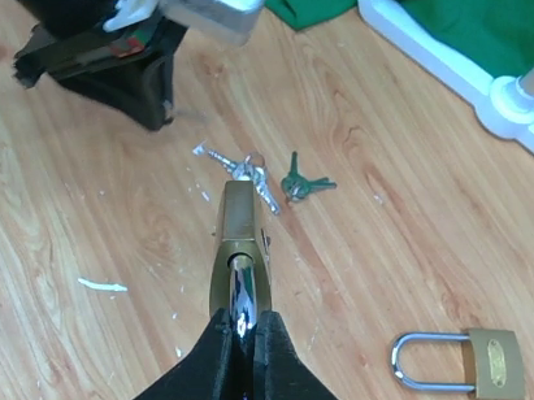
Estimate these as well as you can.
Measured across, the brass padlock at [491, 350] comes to 4.6 cm.
